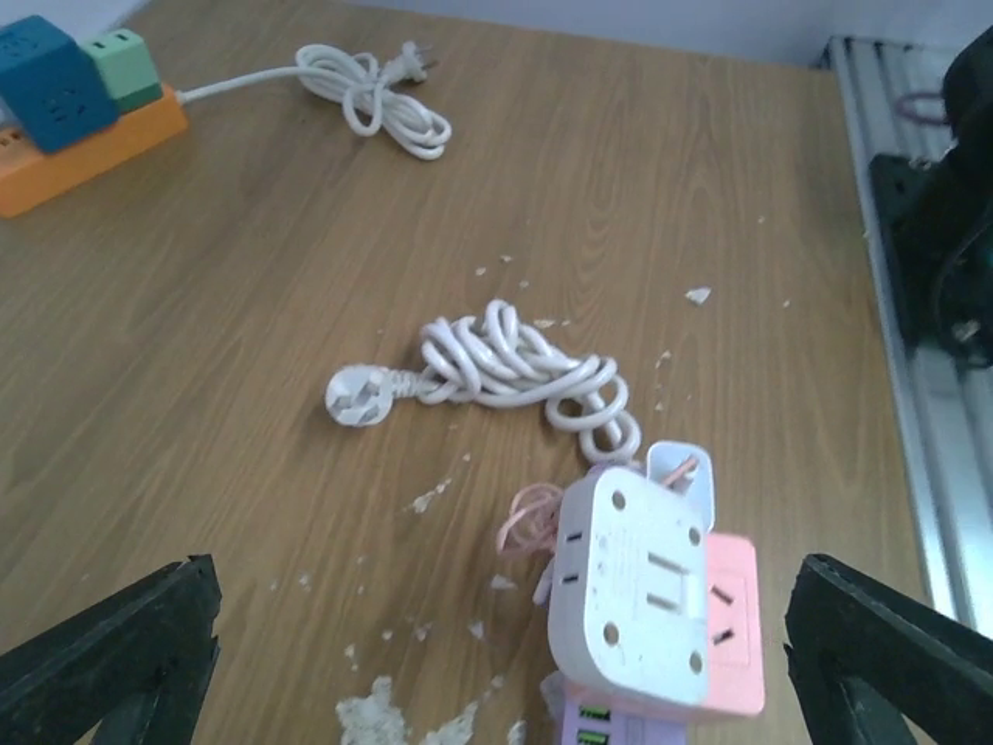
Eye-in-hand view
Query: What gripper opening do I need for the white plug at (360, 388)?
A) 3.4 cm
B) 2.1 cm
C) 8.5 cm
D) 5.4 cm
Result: A) 3.4 cm
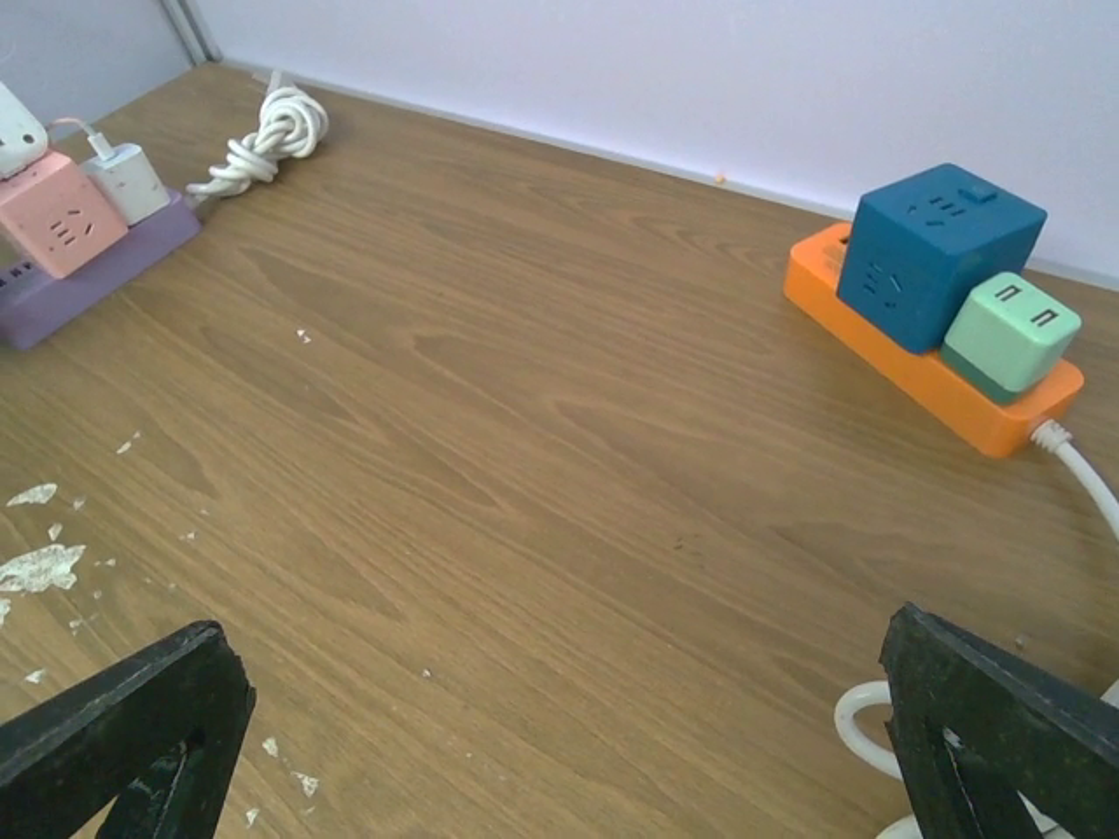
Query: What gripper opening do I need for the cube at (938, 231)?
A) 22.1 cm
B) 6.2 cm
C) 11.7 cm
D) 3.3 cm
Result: B) 6.2 cm
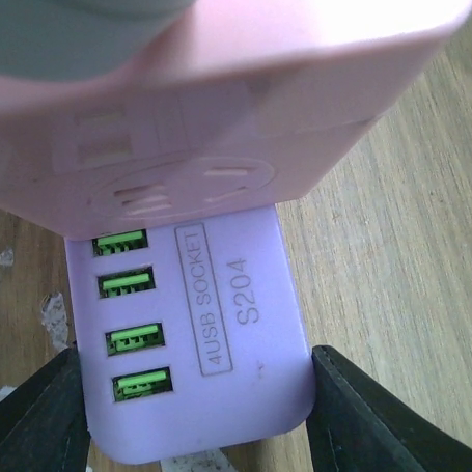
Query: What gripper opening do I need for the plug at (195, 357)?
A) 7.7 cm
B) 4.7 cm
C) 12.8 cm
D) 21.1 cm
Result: B) 4.7 cm
